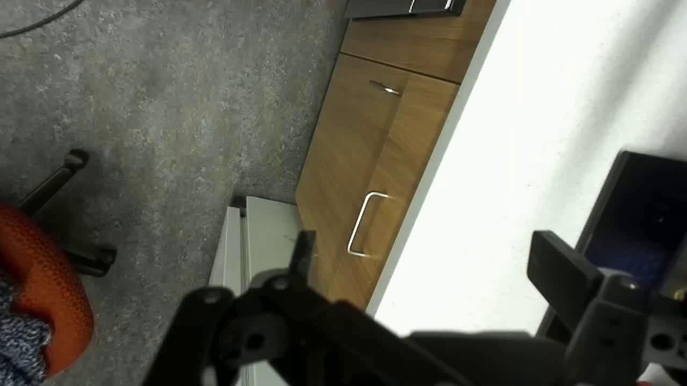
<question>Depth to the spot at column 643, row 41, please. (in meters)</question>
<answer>It's about 0.431 meters away.</answer>
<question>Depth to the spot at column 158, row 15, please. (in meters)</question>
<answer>It's about 1.073 meters away.</answer>
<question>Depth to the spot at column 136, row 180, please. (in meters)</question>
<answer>It's about 1.233 meters away.</answer>
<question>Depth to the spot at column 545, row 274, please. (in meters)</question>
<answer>It's about 0.146 meters away.</answer>
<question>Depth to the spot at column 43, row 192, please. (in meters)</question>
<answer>It's about 1.097 meters away.</answer>
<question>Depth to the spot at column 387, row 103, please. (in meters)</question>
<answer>It's about 0.674 meters away.</answer>
